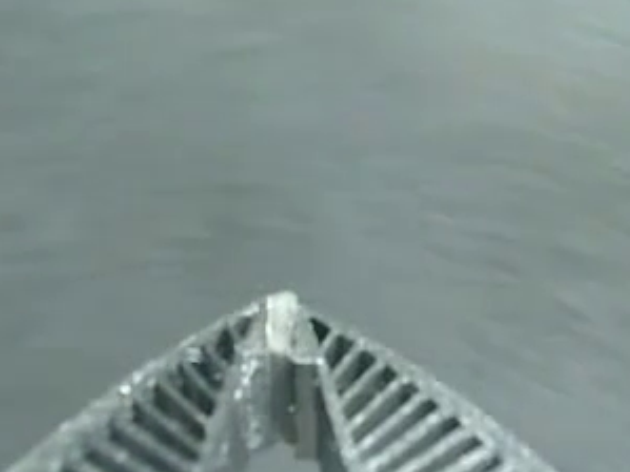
**For this image, is the spot at (91, 43) less than 0.4 metres away from the camera?
[A] Yes
[B] No**
[A] Yes

**How far is the spot at (17, 26) from me, looking through this camera?
[A] 0.076 metres
[B] 0.038 metres
[C] 0.151 metres
[D] 0.019 metres**
[C] 0.151 metres

**How far is the spot at (441, 133) to the spot at (230, 213)?
[A] 0.095 metres
[B] 0.022 metres
[C] 0.058 metres
[D] 0.036 metres**
[D] 0.036 metres

**How far off is the spot at (620, 430) from whoever took this picture?
[A] 0.149 metres
[B] 0.254 metres
[C] 0.087 metres**
[A] 0.149 metres

**How far back from the lens is the spot at (441, 133)?
[A] 0.071 metres
[B] 0.327 metres
[C] 0.033 metres
[D] 0.153 metres**
[D] 0.153 metres

**Given 0.06 metres, is the spot at (283, 26) nearer the camera than that?
[A] No
[B] Yes**
[A] No

